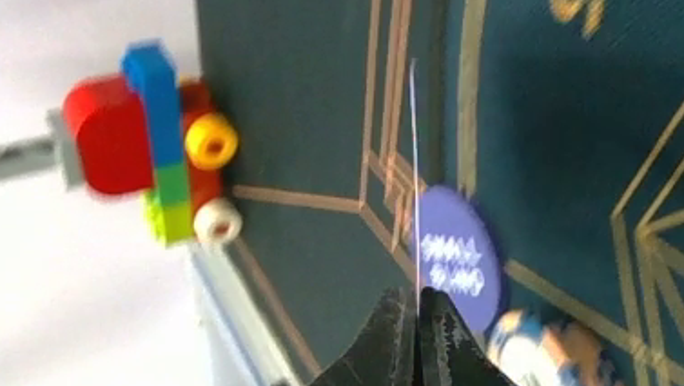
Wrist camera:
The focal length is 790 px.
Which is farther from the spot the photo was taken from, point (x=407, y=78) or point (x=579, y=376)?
Point (x=407, y=78) is the more distant one.

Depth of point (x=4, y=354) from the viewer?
Approximately 0.673 meters.

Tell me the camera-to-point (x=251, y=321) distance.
Depth: 0.554 meters.

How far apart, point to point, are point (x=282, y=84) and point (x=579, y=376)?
0.224 meters or so.

